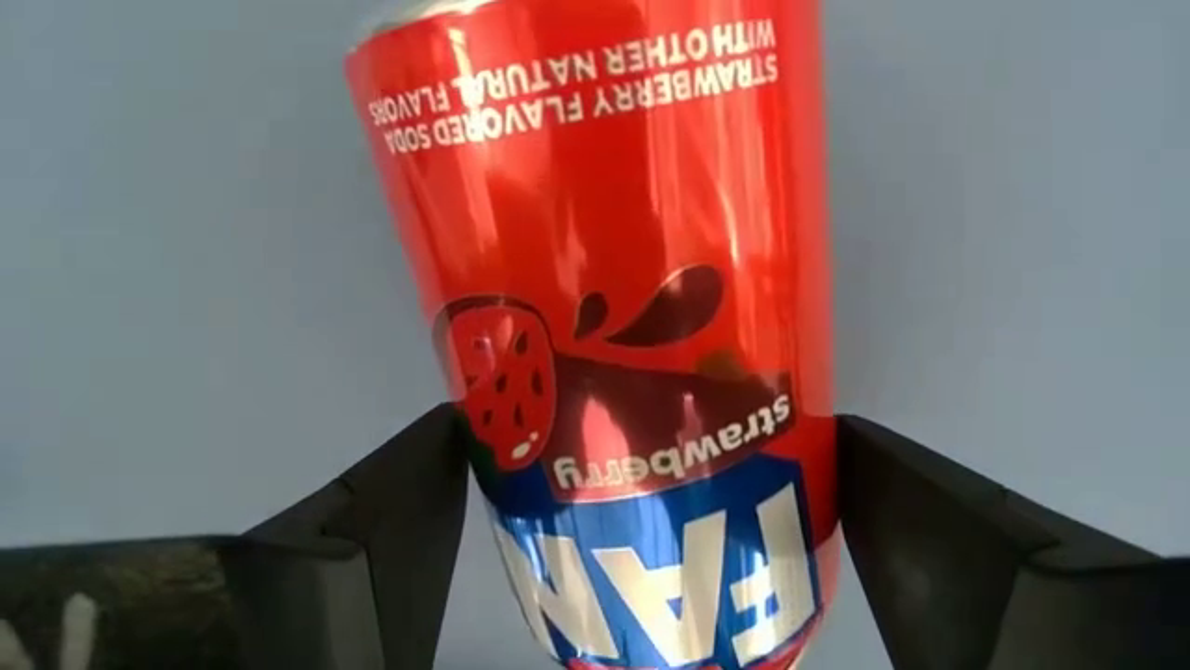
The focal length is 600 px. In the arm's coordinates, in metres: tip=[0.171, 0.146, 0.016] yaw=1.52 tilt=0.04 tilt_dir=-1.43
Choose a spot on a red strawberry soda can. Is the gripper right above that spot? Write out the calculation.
Red strawberry soda can: pixel (614, 280)
Going straight down, the gripper lands at: (655, 439)
Error right in the picture ≈ -0.007 m
Error up in the picture ≈ 0.037 m
Picture right, in the arm's axes = (cos(yaw), sin(yaw)) = (cos(1.52), sin(1.52)) = (0.051, 0.999)
Picture up, in the arm's axes = (-sin(yaw), cos(yaw)) = (-0.999, 0.051)
Move = error right * picture right + error up * picture up = -0.007 * (0.051, 0.999) + 0.037 * (-0.999, 0.051) = (-0.037, -0.005) m
Goal = tip + move = (0.171, 0.146) + (-0.037, -0.005) = (0.134, 0.141) m
Length of the move = sqrt((-0.037)^2 + (-0.005)^2) = 0.037 m
Lined up (within 0.02 m)? 0.037 >= 0.02, so no
